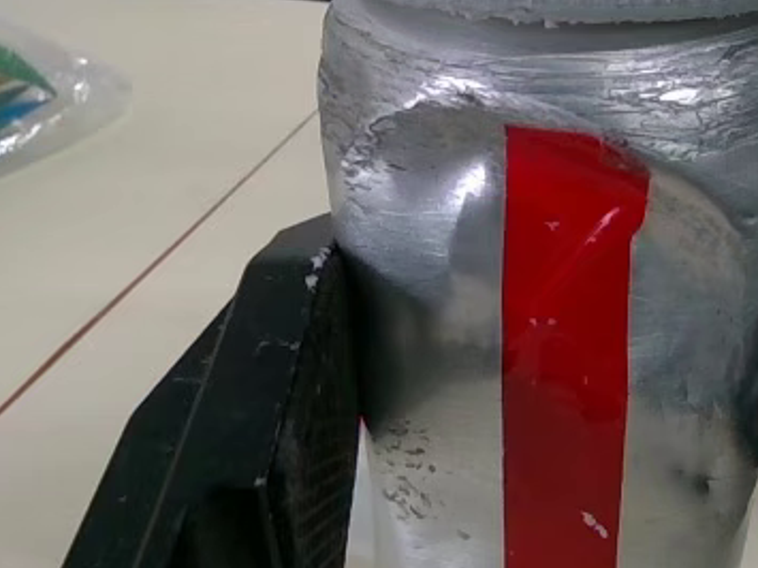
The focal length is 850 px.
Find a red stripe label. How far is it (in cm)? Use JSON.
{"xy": [571, 357], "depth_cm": 7.2}
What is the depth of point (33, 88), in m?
0.419
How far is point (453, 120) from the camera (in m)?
0.068
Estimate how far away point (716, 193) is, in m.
0.068
